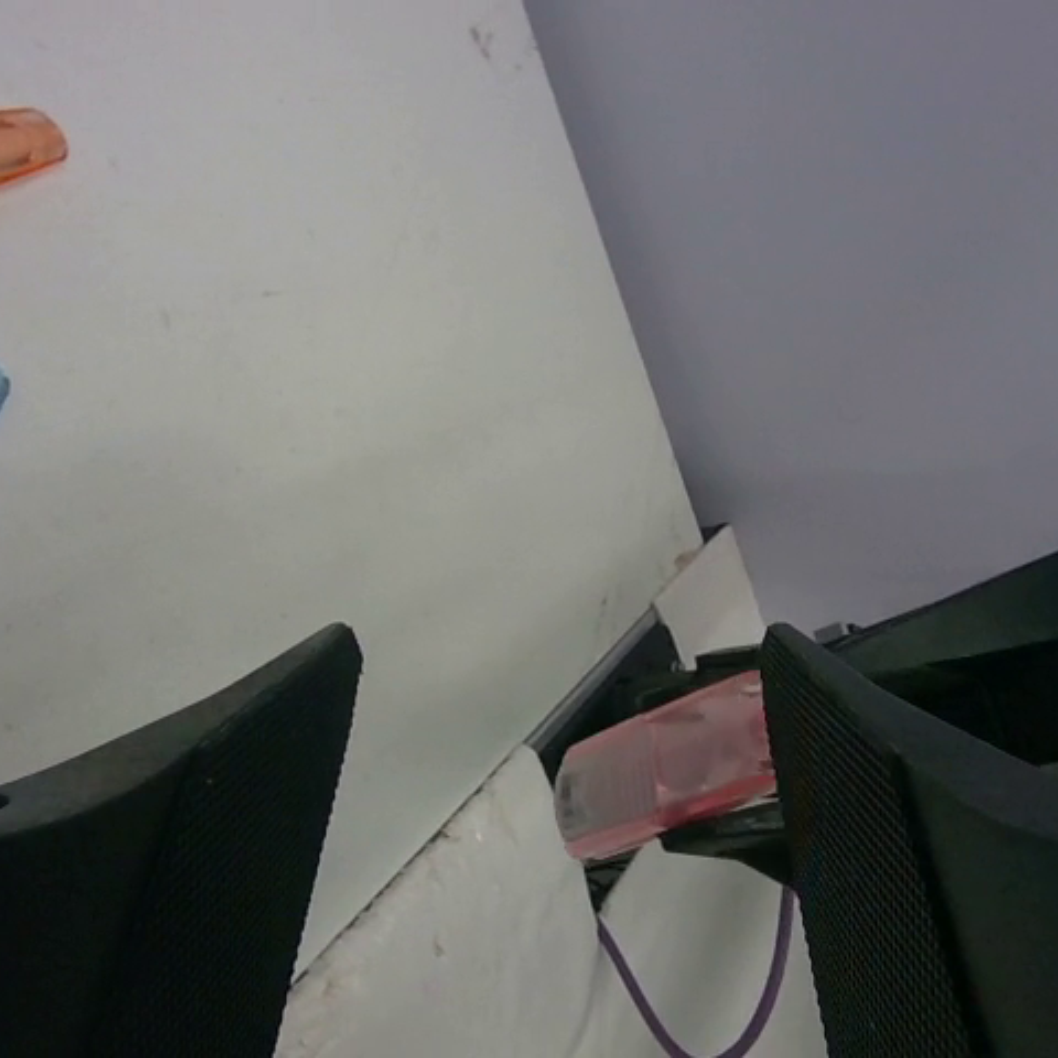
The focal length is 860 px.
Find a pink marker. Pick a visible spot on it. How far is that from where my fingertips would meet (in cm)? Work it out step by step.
Where the fingertips would meet: at (547, 677), depth ≈ 14.8 cm
Pink marker: at (671, 768), depth ≈ 17.0 cm
Ahead = object depth - fingertip depth = 17.0 - 14.8 = 2.2 cm
Right of the fingertips ≈ 2.3 cm
Down from the fingertips ≈ 2.2 cm
Straight-line distance = √(ahead² + right² + down²) = √(2.2² + 2.3² + 2.2²) = 3.9 cm
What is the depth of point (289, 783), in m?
0.11
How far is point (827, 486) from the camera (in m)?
0.78
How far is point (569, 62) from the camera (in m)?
0.75
